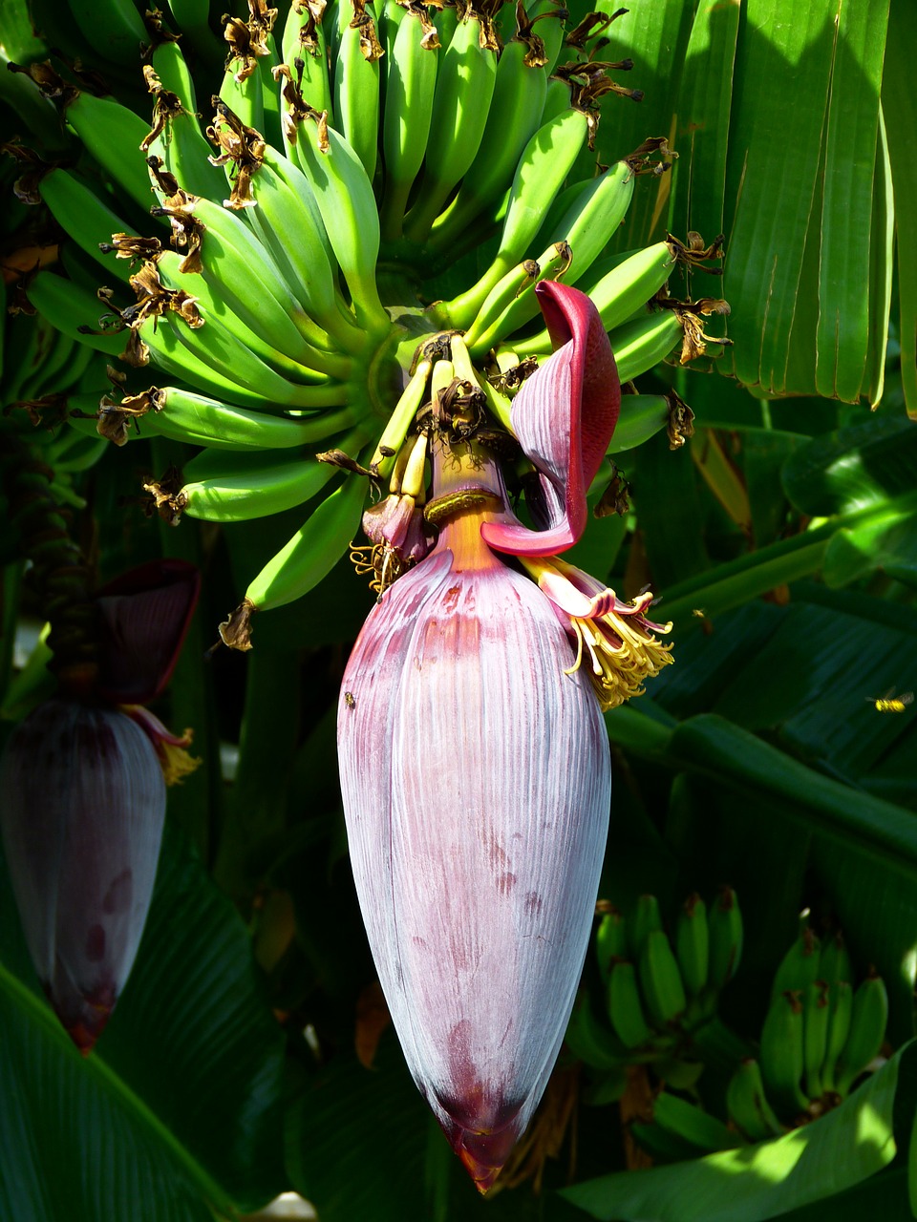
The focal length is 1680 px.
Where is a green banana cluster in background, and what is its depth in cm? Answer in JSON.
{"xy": [703, 1046], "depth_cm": 125.7}
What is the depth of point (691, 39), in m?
0.900
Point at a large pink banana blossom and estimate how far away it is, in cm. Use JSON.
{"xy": [492, 759], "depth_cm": 67.7}
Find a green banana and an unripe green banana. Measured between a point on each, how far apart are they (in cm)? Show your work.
Green banana: pixel (235, 423), depth ≈ 77.4 cm
Unripe green banana: pixel (406, 117), depth ≈ 80.9 cm
Gap in the image plane ≈ 17.0 cm
Depth gap = 80.9 − 77.4 = 3.5 cm
Total distance = √(gap in the image plane² + depth gap²) = √(17.0² + 3.5²) = 17.4 cm
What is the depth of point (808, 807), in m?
1.118
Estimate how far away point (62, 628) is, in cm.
95.8
